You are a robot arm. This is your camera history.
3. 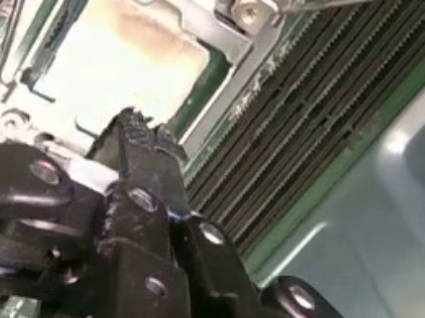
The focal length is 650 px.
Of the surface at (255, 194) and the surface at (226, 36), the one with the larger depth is the surface at (255, 194).
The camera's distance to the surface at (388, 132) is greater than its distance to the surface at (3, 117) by 3.3 centimeters.
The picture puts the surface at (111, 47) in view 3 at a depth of 20.1 centimeters.
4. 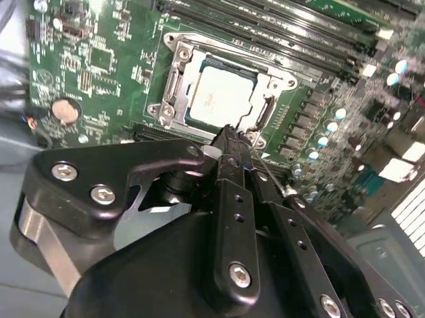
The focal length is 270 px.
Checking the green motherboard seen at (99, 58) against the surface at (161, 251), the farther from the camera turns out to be the green motherboard seen at (99, 58).
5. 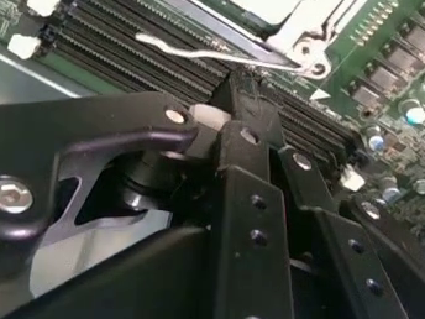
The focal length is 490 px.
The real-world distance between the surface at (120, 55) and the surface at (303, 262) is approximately 13.2 centimeters.
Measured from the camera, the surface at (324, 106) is 21.4 centimeters away.
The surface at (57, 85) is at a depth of 20.4 centimeters.
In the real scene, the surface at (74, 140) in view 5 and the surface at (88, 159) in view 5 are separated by 0.5 centimeters, point to point.
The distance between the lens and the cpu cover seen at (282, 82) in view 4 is 19.8 centimeters.
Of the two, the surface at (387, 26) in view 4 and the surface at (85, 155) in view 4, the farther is the surface at (387, 26) in view 4.
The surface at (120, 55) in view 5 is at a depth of 19.8 centimeters.
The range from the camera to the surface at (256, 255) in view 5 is 7.9 centimeters.
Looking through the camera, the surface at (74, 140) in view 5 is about 8.6 centimeters away.
